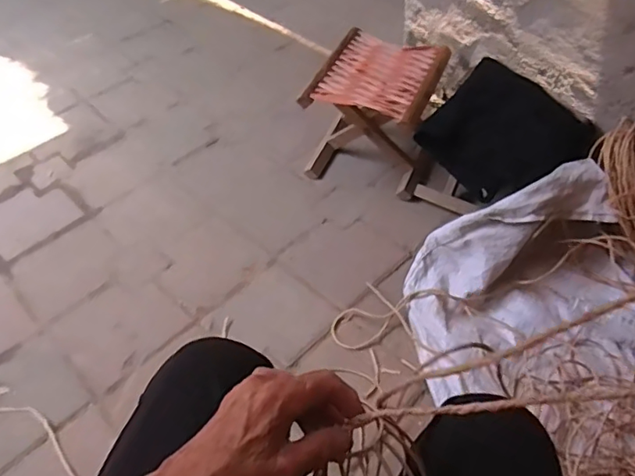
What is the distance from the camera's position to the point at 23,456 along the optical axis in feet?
3.159

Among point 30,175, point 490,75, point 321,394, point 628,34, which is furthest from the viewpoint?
point 30,175

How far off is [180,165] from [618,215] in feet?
3.335

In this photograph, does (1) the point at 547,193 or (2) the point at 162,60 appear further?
(2) the point at 162,60

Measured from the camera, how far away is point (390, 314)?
1053 mm

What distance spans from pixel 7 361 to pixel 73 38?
3.856 ft

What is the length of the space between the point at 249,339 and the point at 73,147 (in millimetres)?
793

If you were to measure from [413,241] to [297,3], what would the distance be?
1161mm

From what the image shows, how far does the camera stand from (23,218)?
132.9cm

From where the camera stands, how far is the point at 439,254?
1074 millimetres

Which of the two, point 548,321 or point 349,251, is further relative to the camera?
point 349,251

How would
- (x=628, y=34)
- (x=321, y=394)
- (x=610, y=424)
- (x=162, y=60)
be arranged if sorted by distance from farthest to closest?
(x=162, y=60), (x=628, y=34), (x=610, y=424), (x=321, y=394)

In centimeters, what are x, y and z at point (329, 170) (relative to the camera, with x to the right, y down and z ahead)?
(3.1, -16.9, 135.3)

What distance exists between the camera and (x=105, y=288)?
117.0 centimetres

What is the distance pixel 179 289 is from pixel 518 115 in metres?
0.790

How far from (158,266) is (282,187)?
33.3cm

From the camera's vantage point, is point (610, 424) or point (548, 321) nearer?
point (610, 424)

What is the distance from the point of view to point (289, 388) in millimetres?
368

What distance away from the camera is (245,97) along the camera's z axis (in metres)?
1.587

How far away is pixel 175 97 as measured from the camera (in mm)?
1609

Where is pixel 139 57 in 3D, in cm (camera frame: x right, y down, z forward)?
(-56.4, -57.8, 176.7)

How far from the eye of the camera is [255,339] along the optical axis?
1.057 meters

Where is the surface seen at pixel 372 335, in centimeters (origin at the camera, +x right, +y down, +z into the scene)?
(10.6, 18.1, 103.5)
